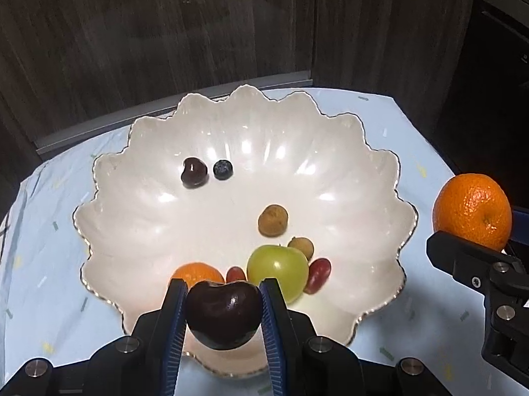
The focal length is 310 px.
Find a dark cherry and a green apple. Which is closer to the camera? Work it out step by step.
Dark cherry: at (222, 315), depth ≈ 10.4 cm
Green apple: at (269, 261), depth ≈ 22.1 cm
Depths: 10.4 < 22.1
Closer to the camera: dark cherry
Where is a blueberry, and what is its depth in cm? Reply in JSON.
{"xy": [222, 171], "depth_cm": 32.5}
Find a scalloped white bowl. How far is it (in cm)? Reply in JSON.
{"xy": [302, 160], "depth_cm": 32.3}
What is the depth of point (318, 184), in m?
0.310
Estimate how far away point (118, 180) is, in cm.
29.3
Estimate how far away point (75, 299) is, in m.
0.266
